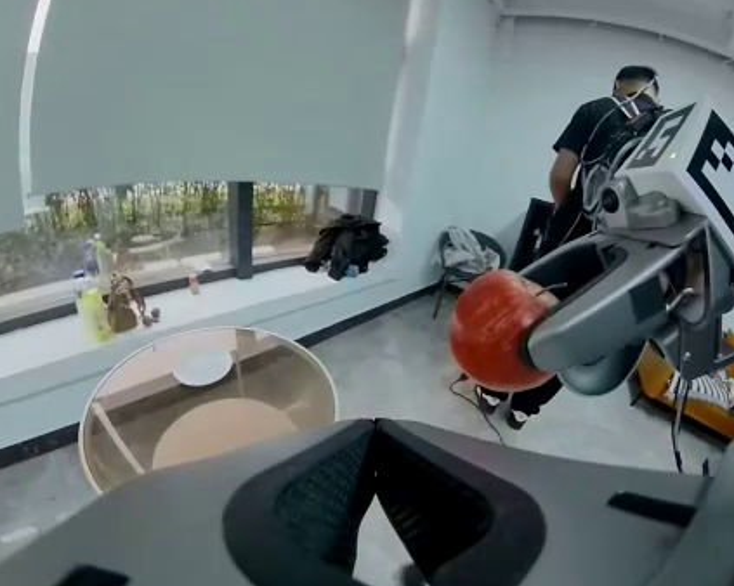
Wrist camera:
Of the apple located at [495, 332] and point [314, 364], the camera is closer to the apple located at [495, 332].
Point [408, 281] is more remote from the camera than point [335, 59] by 112 cm.
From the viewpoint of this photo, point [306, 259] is 171 cm away.
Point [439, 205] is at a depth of 220 cm.
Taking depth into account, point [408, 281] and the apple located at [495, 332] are 221 cm apart.
